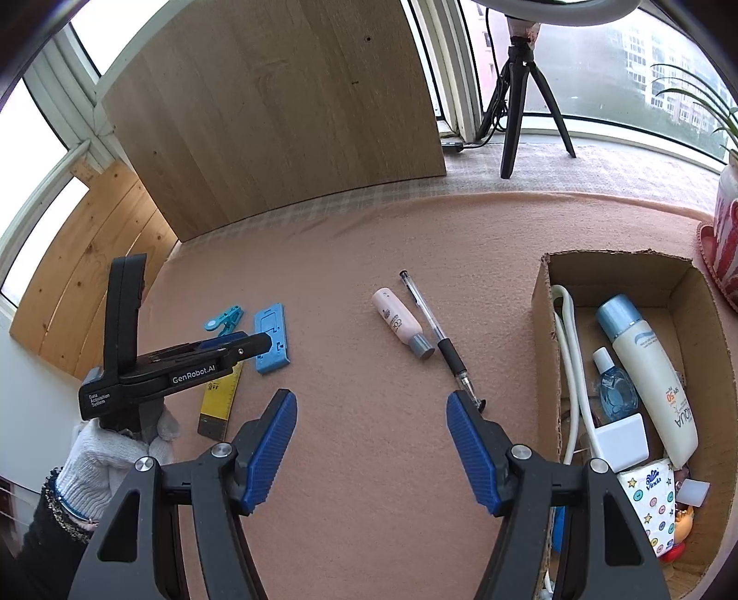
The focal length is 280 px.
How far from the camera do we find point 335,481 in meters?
0.198

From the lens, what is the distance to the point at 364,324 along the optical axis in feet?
0.856

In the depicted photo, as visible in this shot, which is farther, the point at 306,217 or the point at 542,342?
the point at 306,217

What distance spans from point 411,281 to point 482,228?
0.101 meters

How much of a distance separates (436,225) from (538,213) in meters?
0.119

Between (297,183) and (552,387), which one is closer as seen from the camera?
(552,387)

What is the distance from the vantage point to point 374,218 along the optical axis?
32.7 cm

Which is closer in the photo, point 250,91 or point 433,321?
point 433,321

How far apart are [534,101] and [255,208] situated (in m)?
0.518

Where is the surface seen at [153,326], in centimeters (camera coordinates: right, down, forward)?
(-38.4, 1.0, 39.7)

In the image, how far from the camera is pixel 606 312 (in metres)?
0.160

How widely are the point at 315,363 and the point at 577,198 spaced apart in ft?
1.153

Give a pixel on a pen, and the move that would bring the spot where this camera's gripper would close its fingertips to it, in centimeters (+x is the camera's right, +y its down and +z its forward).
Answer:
[438,337], offset (5.4, -2.3, 9.5)

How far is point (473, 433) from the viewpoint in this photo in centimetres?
8.5

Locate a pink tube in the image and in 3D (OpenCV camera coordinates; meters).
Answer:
(401, 330), at (0.025, 0.008, 0.226)

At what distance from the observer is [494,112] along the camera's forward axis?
290 millimetres

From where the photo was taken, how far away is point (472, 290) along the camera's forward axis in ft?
0.794

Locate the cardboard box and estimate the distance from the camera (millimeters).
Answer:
(544,296), 159 millimeters

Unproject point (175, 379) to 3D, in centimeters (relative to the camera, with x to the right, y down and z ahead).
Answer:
(-12.9, 3.9, 15.3)

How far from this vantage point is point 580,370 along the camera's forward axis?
149 mm
